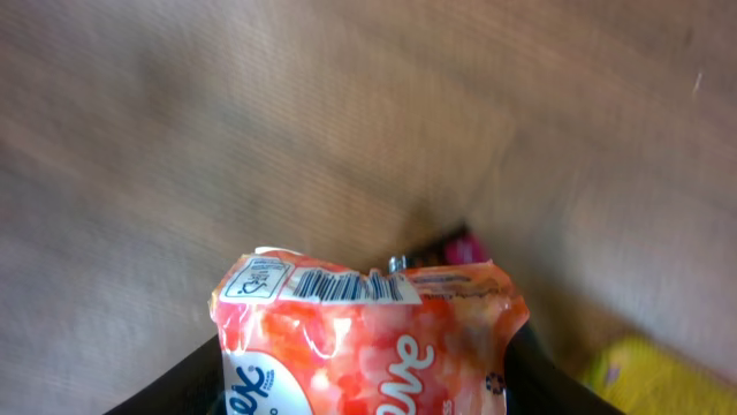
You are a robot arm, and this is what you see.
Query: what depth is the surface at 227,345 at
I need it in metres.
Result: Approximately 0.068 metres.
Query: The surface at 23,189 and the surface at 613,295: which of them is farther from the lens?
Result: The surface at 613,295.
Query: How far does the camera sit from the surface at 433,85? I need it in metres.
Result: Approximately 0.145 metres.
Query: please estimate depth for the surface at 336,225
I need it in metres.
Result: Approximately 0.148 metres.
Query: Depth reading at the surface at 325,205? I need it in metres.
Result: Approximately 0.147 metres.
